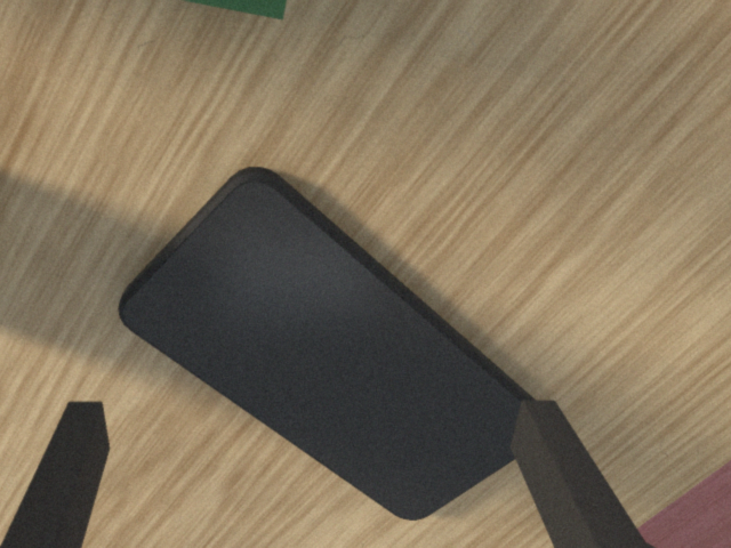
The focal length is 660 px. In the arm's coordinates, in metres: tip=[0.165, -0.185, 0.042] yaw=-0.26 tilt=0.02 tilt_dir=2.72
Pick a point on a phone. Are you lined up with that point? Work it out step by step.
Phone: at (324, 347)
Spot straight below the gripper: (305, 300)
Gap right in the picture: about 0.006 m
Gap up in the picture: about -0.017 m
Picture right, in the arm's axes = (cos(yaw), sin(yaw)) = (cos(-0.26), sin(-0.26)) = (0.966, -0.257)
Picture up, in the arm's axes = (-sin(yaw), cos(yaw)) = (0.257, 0.966)
Move = gap right * picture right + gap up * picture up = 0.006 * (0.966, -0.257) + (-0.017) * (0.257, 0.966) = (0.001, -0.018) m
New position = tip + move = (0.165, -0.185) + (0.001, -0.018) = (0.166, -0.203) m
Distance to move = sqrt(0.001^2 + (-0.018)^2) = 0.018 m
Lined up (within 0.02 m)? 0.018 < 0.02, so yes
